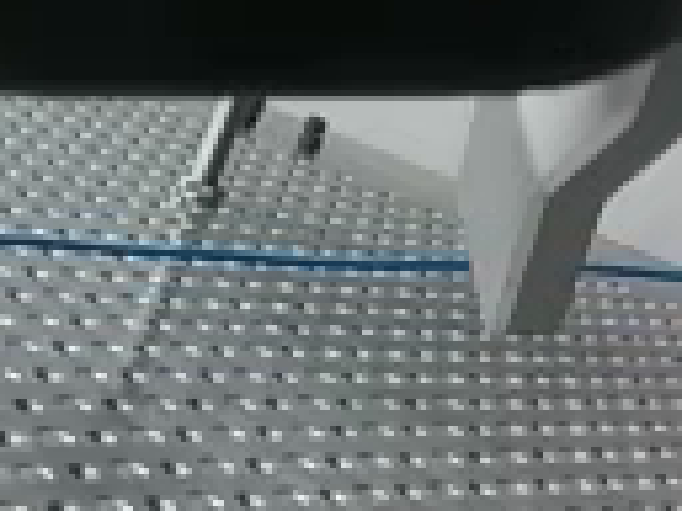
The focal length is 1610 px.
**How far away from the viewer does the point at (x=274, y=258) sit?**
Around 0.560m

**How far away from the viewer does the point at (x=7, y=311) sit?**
Around 0.445m

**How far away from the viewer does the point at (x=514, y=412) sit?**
Around 0.524m

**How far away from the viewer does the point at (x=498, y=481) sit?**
Around 0.474m

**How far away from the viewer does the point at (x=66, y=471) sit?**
Around 0.381m

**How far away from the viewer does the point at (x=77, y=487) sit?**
Around 0.376m

